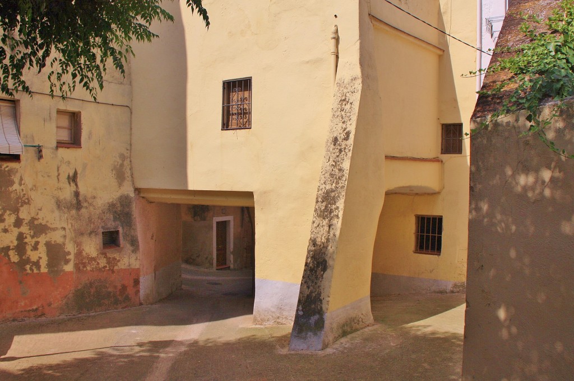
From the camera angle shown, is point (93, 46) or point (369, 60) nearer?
point (93, 46)

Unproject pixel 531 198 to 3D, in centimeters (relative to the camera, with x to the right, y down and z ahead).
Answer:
(239, 8, 494)

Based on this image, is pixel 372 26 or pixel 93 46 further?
pixel 372 26

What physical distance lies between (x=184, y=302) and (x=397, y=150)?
674cm

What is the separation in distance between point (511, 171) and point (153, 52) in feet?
29.6

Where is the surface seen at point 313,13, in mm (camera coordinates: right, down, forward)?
(508, -3391, 9656)

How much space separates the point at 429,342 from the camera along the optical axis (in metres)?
7.82

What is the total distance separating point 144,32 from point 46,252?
17.5 ft

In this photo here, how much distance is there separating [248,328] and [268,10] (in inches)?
251

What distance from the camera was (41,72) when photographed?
10.6 meters

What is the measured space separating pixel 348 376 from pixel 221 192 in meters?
5.52

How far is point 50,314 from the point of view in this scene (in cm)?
1069

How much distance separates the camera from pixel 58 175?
1093 centimetres

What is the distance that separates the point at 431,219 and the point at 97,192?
785cm

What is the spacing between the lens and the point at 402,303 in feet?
35.4

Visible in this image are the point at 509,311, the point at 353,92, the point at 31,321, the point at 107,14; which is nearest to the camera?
the point at 509,311

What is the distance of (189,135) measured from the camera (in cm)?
1122

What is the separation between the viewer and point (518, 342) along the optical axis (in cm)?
503

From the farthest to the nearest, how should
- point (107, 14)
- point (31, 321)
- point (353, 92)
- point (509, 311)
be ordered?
point (31, 321)
point (353, 92)
point (107, 14)
point (509, 311)

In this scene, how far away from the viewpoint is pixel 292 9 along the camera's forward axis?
989 cm

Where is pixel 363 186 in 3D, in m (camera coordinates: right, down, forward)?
(1.32, -0.08, 8.72)

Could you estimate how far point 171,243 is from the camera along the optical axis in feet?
45.4
